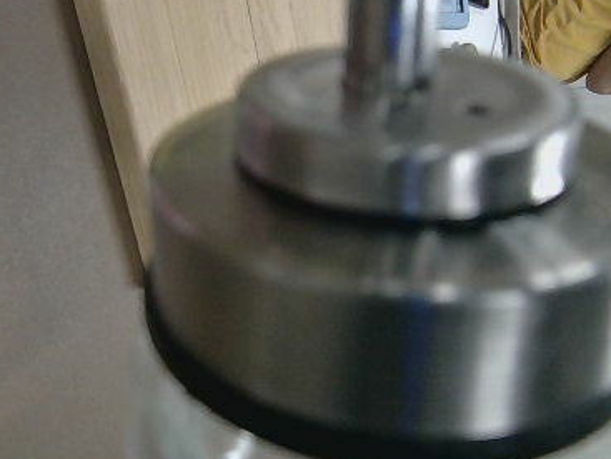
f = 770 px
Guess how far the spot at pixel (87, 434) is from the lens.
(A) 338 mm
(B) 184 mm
(A)
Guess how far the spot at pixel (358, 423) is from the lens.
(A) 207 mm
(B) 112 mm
(A)
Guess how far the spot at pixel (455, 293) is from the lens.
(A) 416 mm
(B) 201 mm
(B)
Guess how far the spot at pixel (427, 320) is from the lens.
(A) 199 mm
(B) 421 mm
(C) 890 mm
(A)
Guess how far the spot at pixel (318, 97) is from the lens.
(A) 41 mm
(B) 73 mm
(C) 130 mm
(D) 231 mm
(D)
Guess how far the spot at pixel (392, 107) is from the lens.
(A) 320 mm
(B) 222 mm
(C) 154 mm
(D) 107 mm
(B)
